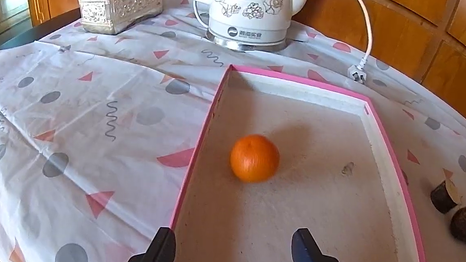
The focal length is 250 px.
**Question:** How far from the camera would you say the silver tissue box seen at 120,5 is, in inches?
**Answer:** 15.1 in, roughly.

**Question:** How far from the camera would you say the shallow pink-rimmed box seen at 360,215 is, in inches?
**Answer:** 7.8 in, roughly.

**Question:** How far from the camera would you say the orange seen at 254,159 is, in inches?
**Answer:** 7.4 in, roughly.

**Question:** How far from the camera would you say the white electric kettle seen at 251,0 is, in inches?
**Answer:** 12.8 in, roughly.

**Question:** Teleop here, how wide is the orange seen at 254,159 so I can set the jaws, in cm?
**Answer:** I'd put it at 4.0 cm.

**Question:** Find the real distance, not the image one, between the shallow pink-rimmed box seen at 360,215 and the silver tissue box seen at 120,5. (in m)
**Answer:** I'd say 0.527 m.

